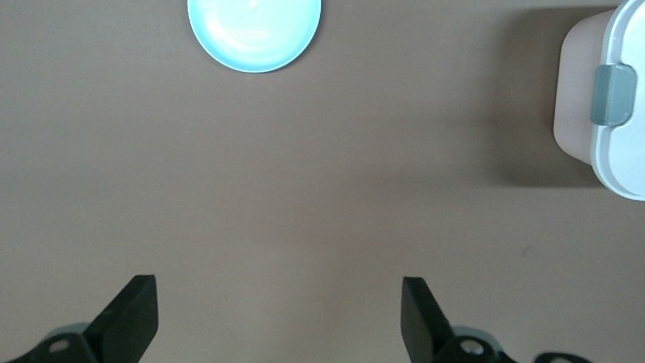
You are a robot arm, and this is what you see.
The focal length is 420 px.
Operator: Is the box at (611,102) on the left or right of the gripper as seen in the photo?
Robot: Confirmed: right.
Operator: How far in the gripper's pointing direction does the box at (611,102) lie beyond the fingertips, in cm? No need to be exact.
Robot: 28 centimeters forward.
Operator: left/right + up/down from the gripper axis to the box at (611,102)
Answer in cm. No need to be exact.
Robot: Go 34 centimeters right and 8 centimeters up.
